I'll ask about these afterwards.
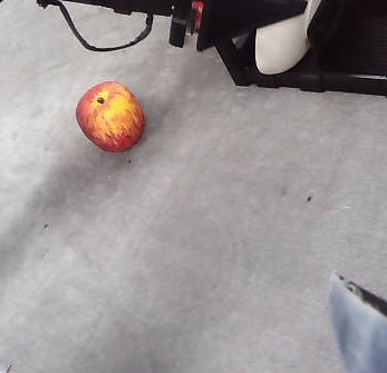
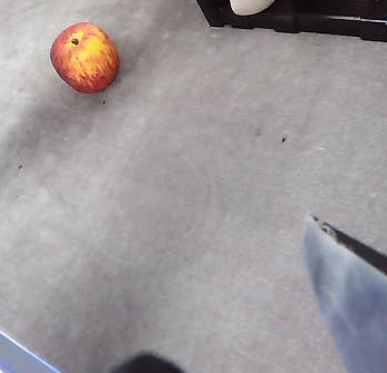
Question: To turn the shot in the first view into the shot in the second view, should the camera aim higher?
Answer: no

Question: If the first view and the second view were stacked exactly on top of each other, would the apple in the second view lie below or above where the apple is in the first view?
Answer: above

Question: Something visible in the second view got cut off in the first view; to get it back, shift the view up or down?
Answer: down

